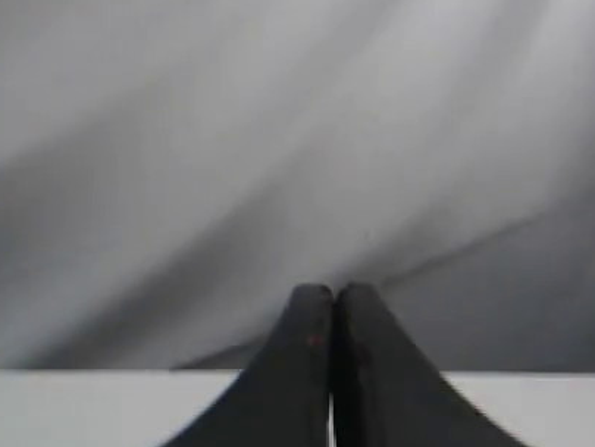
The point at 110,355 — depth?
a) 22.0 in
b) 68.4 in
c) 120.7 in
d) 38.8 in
d

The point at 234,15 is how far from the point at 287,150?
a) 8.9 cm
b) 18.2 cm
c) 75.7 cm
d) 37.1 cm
b

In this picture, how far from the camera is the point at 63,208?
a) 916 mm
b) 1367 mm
a

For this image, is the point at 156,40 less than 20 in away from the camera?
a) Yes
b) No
b

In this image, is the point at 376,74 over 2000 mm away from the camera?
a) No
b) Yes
a

